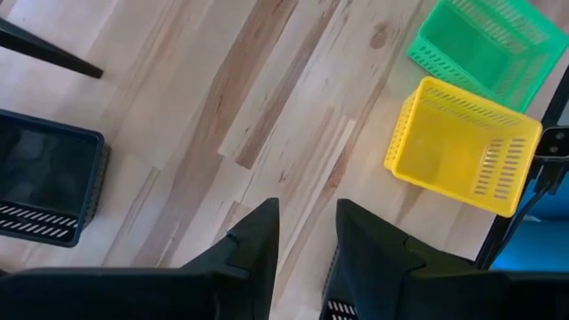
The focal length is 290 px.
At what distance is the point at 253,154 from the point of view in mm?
346

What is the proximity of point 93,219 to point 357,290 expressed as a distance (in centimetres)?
34.0

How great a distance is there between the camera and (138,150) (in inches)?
12.97

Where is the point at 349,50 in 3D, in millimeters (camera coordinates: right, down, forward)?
(79, -140, 359)

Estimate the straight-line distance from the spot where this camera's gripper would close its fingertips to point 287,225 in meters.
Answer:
0.250

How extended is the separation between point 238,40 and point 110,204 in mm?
241

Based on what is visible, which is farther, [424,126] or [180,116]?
[424,126]

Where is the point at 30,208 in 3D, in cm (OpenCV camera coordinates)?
(-28.1, 5.0, 31.2)

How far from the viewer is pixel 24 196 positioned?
313mm

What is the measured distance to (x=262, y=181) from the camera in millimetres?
348

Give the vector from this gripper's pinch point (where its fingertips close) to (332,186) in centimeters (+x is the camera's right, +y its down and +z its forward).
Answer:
(4.7, 1.0, 24.9)

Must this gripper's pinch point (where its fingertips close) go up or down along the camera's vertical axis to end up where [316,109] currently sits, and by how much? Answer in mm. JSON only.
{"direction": "up", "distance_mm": 84}

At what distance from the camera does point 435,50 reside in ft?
1.028

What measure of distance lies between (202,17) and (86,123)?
18.0 centimetres

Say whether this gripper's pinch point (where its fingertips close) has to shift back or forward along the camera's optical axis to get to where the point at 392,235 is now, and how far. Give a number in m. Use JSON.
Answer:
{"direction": "back", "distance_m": 0.035}

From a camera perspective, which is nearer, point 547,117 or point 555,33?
point 555,33

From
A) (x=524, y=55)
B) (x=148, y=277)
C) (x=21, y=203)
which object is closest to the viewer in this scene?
(x=148, y=277)

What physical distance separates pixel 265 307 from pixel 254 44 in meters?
0.326

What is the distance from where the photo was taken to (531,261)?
1.246 ft

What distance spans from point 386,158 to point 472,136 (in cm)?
12.3

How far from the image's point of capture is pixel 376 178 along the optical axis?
366mm

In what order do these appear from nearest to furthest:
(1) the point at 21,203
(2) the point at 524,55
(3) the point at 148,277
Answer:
(3) the point at 148,277 < (1) the point at 21,203 < (2) the point at 524,55

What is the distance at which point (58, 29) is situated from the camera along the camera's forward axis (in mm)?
317

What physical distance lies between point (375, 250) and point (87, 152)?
35.1 centimetres

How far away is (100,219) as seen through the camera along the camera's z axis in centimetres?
32.5

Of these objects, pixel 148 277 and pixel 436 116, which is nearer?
pixel 148 277

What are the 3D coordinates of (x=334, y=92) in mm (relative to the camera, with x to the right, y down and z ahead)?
(60, -86, 357)
